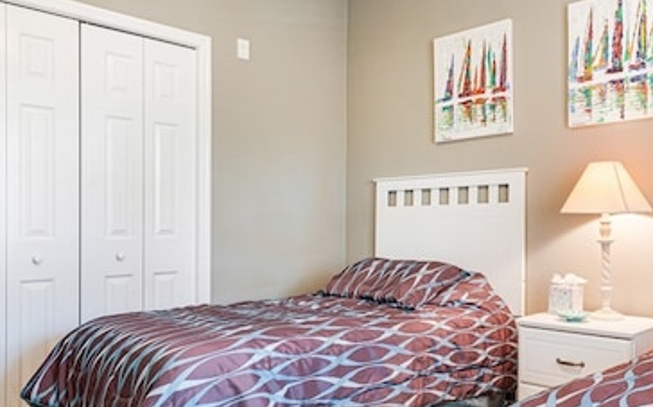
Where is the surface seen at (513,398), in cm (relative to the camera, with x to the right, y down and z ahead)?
(92, 96, 276)

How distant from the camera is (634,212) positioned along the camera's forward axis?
2.37 m

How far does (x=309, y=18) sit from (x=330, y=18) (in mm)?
186

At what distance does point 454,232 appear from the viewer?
331 centimetres

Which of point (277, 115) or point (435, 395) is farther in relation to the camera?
point (277, 115)

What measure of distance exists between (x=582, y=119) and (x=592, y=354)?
3.83 feet

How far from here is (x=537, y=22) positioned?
3.02 meters

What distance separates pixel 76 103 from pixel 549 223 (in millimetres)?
2387

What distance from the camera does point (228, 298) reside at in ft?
11.5

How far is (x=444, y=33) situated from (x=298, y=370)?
7.57 ft

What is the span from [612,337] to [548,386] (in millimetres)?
362

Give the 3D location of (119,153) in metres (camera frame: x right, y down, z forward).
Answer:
(-1.02, -0.24, 3.14)

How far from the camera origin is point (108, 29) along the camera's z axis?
3142 millimetres

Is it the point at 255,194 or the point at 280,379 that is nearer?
the point at 280,379

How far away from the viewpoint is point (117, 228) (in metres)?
3.12

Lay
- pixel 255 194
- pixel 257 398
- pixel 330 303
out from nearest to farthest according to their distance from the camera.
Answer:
pixel 257 398 → pixel 330 303 → pixel 255 194

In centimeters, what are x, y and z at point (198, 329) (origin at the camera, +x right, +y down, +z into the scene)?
(-46, 47, 223)

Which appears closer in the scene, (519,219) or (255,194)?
(519,219)

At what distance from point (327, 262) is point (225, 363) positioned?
2.12 m

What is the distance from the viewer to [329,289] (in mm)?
3321

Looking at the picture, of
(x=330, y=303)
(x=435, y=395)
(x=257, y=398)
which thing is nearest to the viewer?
(x=257, y=398)

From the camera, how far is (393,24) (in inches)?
150

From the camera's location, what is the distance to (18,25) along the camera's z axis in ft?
9.39
